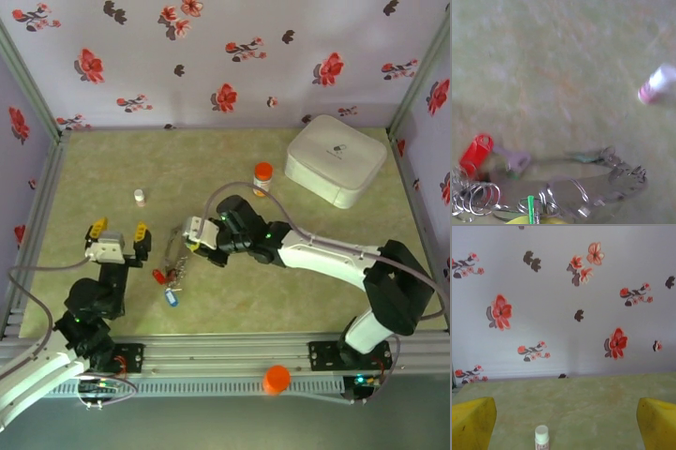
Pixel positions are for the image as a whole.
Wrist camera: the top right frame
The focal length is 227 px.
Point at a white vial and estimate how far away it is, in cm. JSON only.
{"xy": [657, 84], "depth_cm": 30.2}
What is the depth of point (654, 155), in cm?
29.1
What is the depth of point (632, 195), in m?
0.261
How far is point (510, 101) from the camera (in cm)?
29.9
